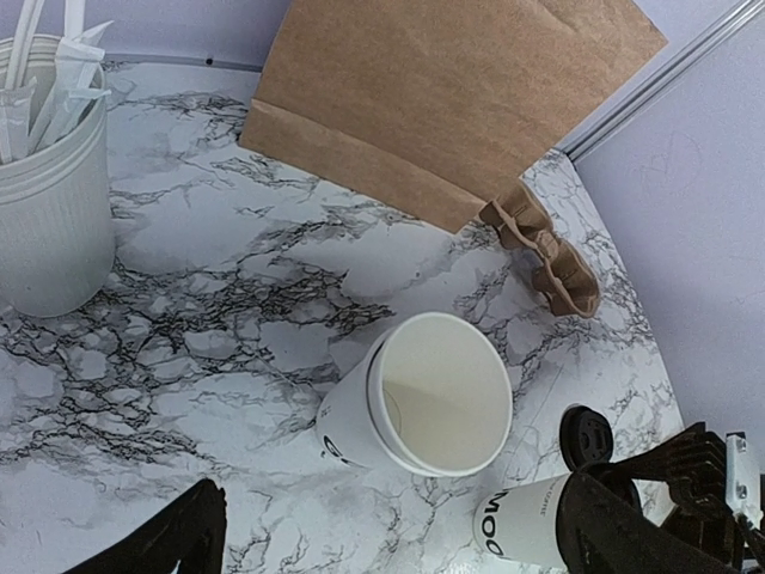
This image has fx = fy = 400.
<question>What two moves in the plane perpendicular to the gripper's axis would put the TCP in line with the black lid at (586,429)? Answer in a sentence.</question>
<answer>The alignment correction needed for the black lid at (586,429) in the tool frame is 22.4 centimetres to the right and 22.3 centimetres down.</answer>
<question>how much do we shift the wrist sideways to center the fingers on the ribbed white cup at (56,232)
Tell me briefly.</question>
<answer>17.7 centimetres to the left, roughly.</answer>
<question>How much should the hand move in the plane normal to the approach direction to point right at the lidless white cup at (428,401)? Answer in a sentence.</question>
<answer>It's 2.5 centimetres to the right and 9.3 centimetres down.</answer>
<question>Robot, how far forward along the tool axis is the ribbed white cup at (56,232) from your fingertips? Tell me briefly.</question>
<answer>Looks like 9.8 centimetres.</answer>
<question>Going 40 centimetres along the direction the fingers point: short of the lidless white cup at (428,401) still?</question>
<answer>no</answer>
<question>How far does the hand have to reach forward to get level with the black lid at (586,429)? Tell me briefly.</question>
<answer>24.5 centimetres along the approach axis.</answer>
